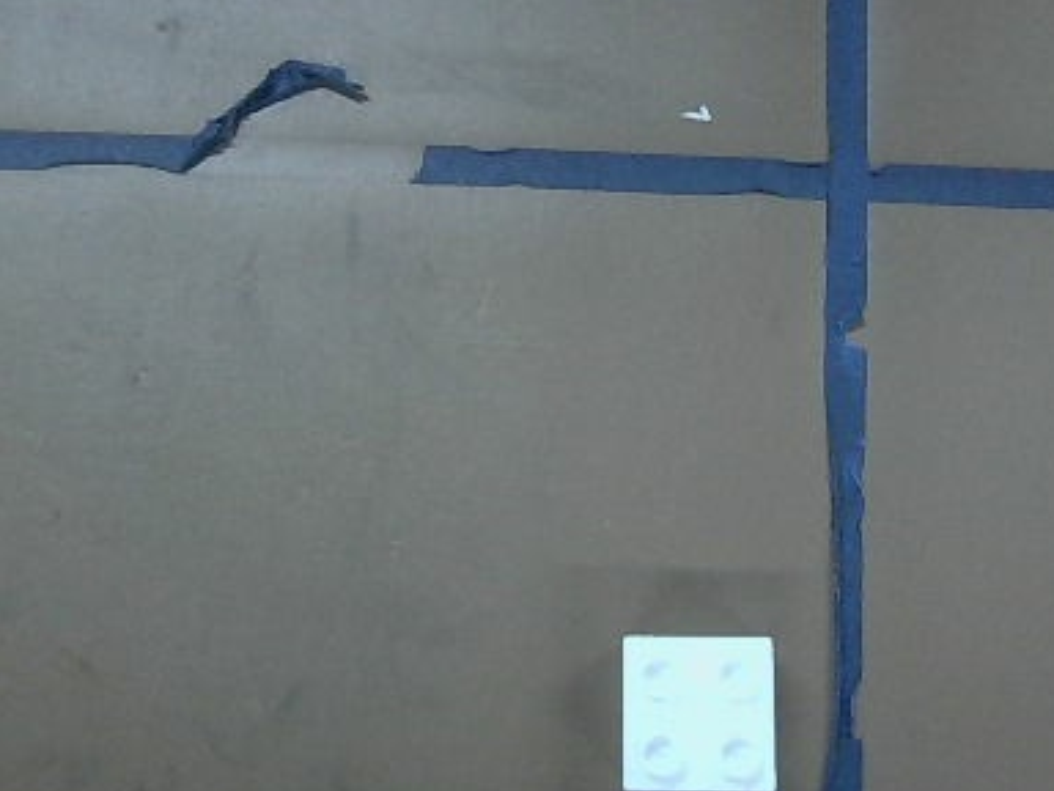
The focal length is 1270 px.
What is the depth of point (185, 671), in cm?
29.1
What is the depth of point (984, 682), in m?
0.285
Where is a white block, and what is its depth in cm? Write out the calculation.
Location: (695, 693)
Opposite edges: (624, 714), (772, 714)
Span in the image = 772 - 624 = 148 px
Physical span ≈ 3.1 cm
Depth = focal length · physical span / span in the image = 1270 · 3.1 / 148 = 26.6 cm
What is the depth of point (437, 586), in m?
0.293
